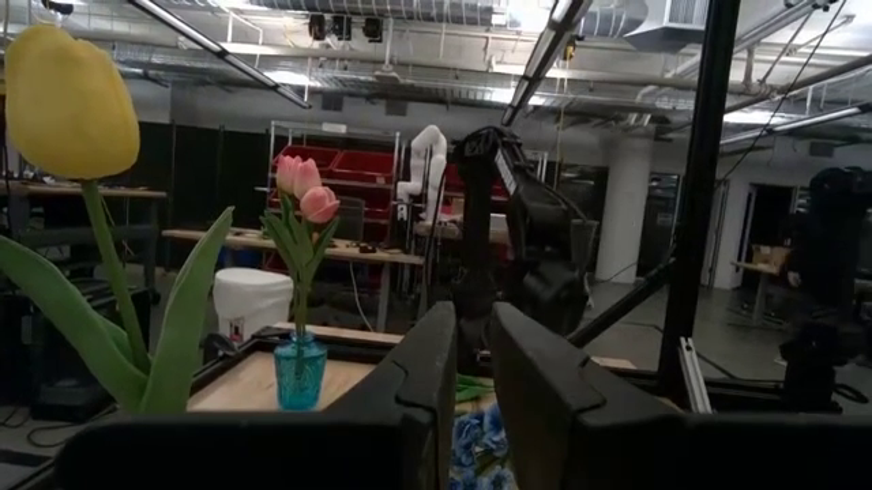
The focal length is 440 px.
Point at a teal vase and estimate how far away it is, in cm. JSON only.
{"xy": [301, 354], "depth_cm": 58.4}
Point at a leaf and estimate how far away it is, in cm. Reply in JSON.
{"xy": [185, 346], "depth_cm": 22.8}
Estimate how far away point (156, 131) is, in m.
4.410
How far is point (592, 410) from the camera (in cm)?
5.9
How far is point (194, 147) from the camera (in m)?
4.389
